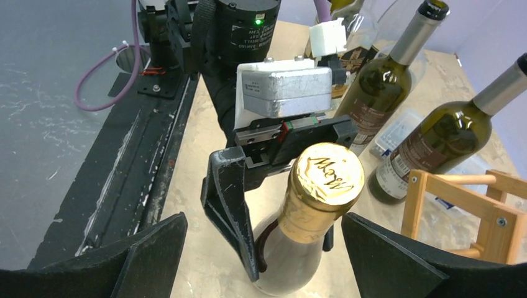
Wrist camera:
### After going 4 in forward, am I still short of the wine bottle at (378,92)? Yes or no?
yes

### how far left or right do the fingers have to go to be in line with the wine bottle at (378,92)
About 15.0 cm right.

